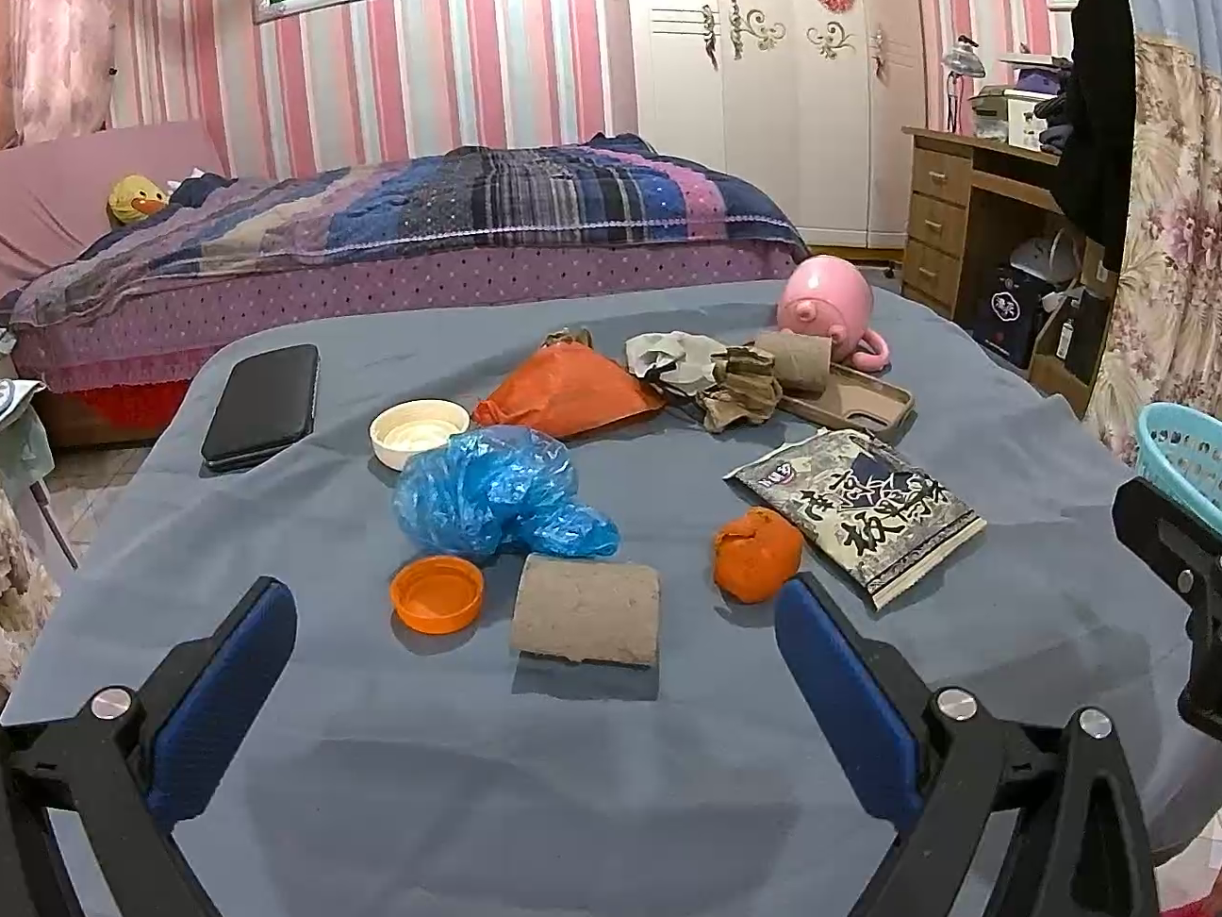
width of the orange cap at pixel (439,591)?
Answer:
41 mm.
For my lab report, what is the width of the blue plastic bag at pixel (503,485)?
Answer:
55 mm.
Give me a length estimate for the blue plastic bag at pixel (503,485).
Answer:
83 mm.
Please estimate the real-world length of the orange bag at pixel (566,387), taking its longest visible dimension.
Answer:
102 mm.
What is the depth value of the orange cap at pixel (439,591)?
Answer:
245 mm.
